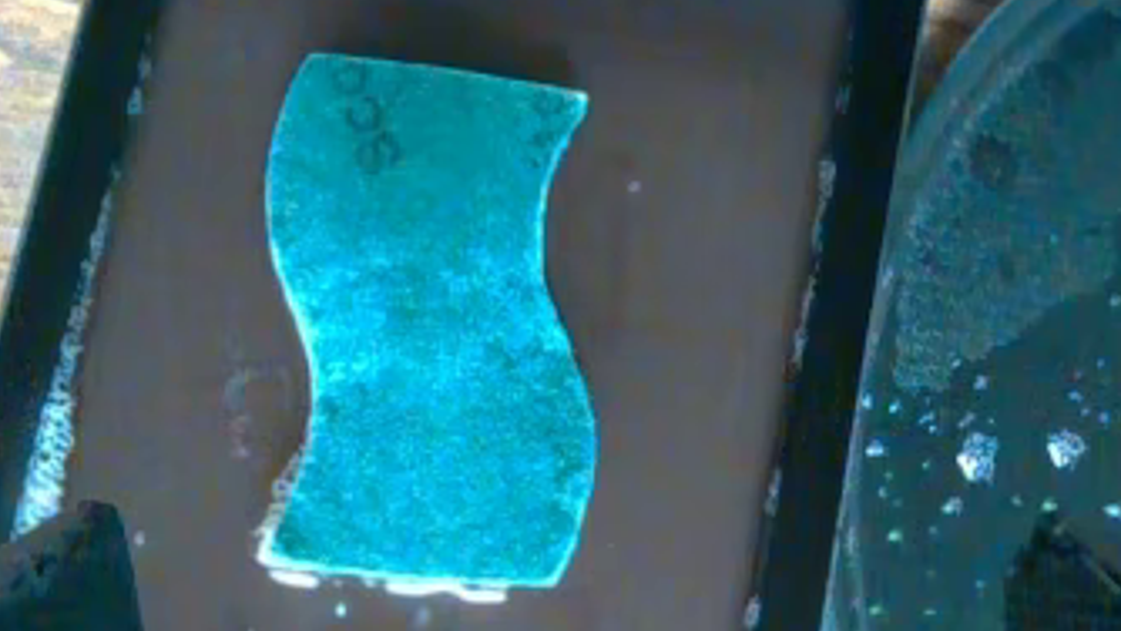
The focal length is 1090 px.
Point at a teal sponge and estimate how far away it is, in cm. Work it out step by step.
Position in the image: (437, 323)
Edges: (428, 588), (433, 68)
Span in pixels = √((433 − 428)² + (588 − 68)²) = 520 px
Physical span ≈ 11.6 cm
Distance = focal length × physical span ÷ span in pixels = 1090 × 11.6 ÷ 520 = 24.3 cm
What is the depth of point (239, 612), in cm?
25.3
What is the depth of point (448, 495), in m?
0.242
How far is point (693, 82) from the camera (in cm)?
28.5
